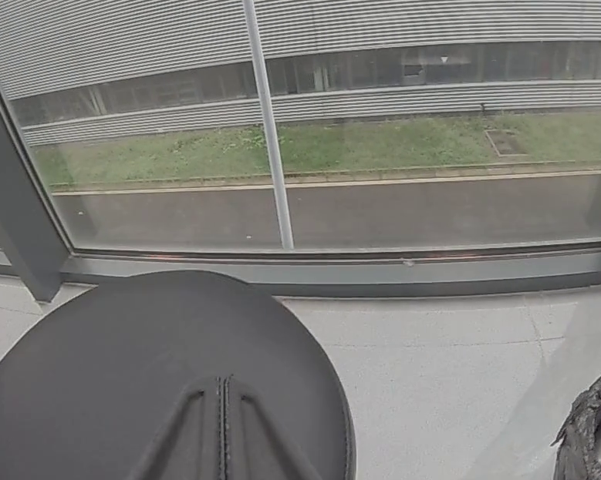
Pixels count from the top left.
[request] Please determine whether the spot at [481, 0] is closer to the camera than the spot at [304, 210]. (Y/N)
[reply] Y
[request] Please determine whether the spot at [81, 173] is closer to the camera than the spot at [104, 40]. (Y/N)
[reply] N
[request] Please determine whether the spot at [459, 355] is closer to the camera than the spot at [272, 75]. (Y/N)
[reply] N
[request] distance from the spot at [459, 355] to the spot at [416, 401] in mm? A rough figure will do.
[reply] Around 130 mm, point to point.
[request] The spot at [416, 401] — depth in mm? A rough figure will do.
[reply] Somewhere near 717 mm.
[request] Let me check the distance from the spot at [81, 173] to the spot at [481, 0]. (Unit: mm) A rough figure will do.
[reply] Roughly 901 mm in a straight line.
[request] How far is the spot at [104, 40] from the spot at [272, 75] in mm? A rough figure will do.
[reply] Just about 332 mm.
